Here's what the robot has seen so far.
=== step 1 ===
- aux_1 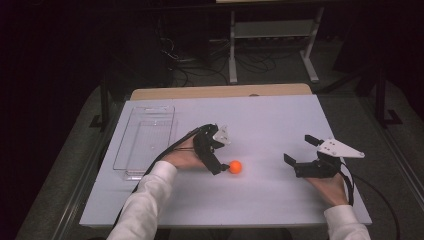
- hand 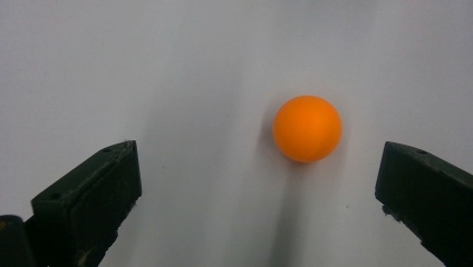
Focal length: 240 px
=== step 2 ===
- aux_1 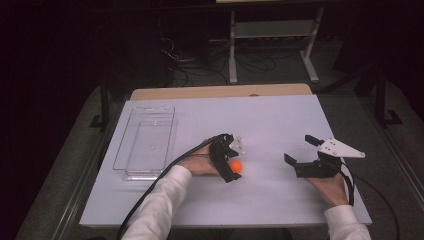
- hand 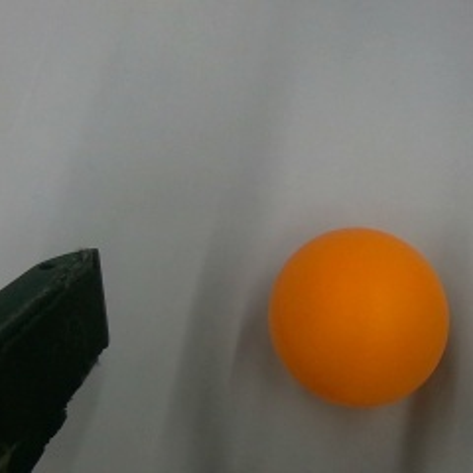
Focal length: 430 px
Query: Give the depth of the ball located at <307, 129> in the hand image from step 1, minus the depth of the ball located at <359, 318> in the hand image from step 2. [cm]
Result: 4.7 cm
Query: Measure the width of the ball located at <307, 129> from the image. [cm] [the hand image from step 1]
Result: 3.8 cm
